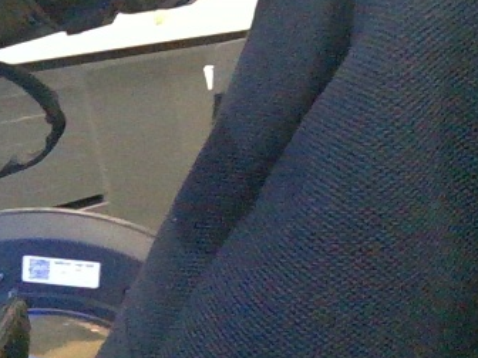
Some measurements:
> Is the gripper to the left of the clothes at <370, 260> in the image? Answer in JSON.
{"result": true}
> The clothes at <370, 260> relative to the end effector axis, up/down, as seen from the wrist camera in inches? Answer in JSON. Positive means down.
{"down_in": -0.7}
